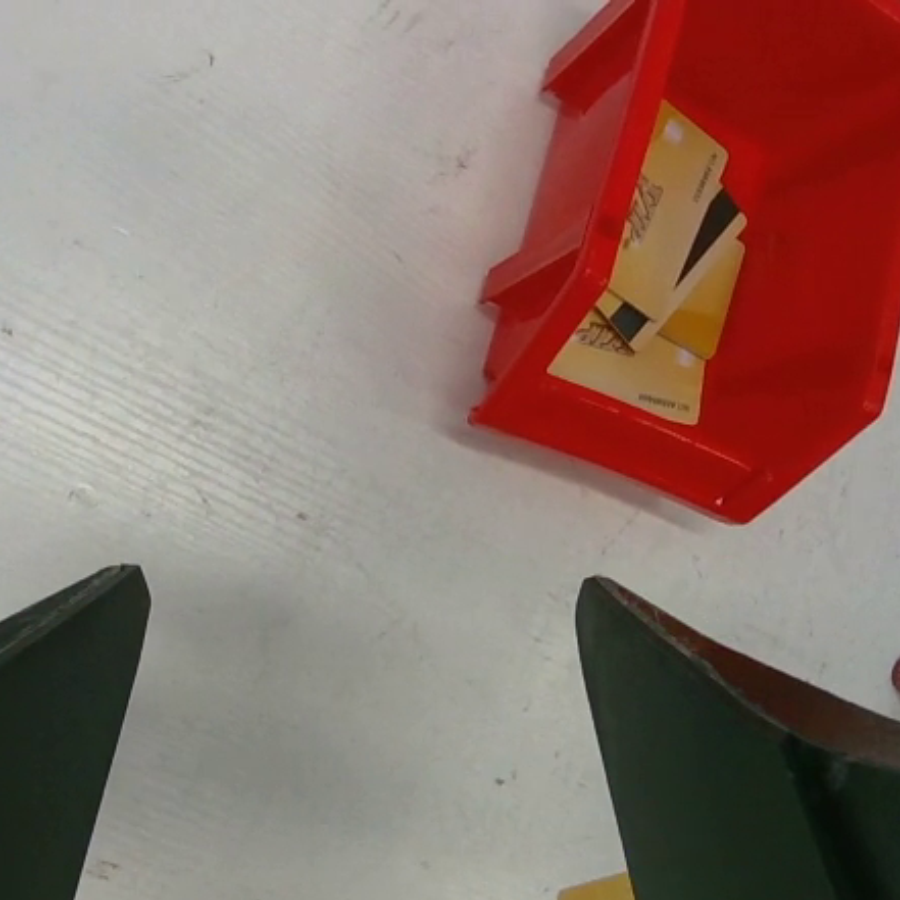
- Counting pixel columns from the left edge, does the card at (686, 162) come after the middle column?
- yes
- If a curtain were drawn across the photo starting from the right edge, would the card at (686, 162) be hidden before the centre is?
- yes
